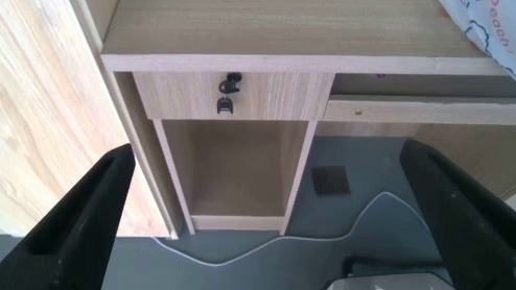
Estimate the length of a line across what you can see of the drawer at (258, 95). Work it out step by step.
True size ~ 28.5 cm
Edge pixels: (140, 95), (328, 95)
Apparent size = 328 - 140 = 188 px
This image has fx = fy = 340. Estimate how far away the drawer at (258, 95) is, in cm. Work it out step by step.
Distance = focal length * true size / apparent size = 340 * 28.5 / 188 = 51.5 cm
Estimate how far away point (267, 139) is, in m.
1.083
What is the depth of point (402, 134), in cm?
122.5
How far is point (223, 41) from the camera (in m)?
0.451
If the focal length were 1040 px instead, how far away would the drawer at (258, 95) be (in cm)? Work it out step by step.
Distance = focal length * true size / apparent size = 1040 * 28.5 / 188 = 157.7 cm
